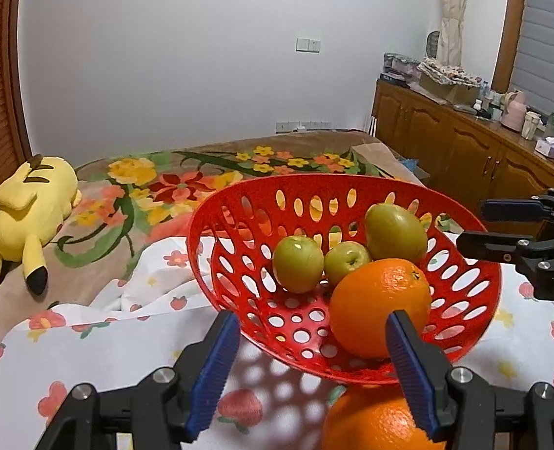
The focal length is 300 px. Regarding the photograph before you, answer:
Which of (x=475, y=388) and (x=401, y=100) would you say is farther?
(x=401, y=100)

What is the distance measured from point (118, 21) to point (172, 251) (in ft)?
5.33

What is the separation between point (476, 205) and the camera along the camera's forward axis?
4.390ft

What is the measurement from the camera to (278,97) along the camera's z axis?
75.59 inches

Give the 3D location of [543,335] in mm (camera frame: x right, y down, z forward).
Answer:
(310, 130, 230)

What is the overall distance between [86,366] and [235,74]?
188.7 centimetres

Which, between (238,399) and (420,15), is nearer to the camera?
(238,399)

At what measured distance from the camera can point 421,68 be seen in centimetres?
148.1

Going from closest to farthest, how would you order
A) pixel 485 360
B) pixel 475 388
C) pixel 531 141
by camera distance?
pixel 475 388, pixel 485 360, pixel 531 141

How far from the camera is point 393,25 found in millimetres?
1729

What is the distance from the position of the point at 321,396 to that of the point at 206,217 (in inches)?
6.52

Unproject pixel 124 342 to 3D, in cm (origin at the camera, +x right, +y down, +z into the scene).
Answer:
(-14.1, 10.3, 23.2)

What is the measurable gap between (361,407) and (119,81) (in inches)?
78.75

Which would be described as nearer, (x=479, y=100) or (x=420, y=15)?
(x=479, y=100)

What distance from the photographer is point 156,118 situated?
1.76 m

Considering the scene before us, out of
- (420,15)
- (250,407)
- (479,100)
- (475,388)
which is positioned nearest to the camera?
(475,388)

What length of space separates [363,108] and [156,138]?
152.9cm

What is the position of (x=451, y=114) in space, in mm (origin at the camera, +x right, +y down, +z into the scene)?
(955, -640, 1395)

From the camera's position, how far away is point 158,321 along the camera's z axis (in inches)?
10.05

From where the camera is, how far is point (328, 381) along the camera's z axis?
0.22 metres

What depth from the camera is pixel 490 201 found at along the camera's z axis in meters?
0.20

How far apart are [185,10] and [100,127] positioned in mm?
899

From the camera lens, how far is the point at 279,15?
1565 mm
